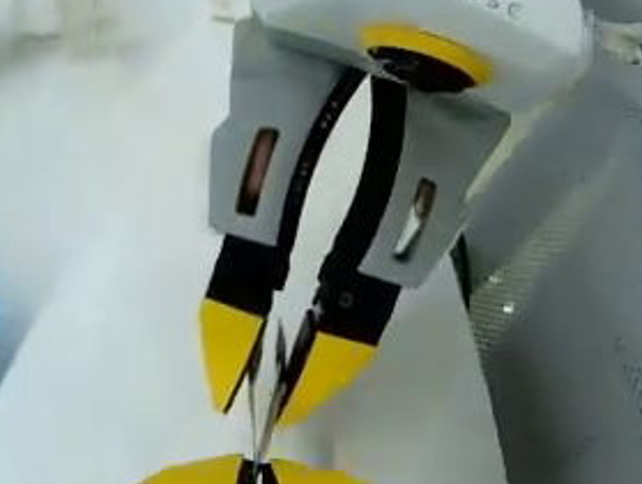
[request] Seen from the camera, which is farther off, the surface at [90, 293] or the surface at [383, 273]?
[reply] The surface at [90, 293]
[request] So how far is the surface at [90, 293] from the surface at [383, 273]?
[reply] 6.5 inches
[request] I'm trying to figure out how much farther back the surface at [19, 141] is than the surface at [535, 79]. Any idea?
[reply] 10.1 inches
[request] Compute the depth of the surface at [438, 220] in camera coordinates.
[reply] 5.9 inches
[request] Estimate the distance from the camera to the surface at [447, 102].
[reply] 5.4 inches
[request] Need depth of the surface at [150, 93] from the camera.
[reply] 17.1 inches
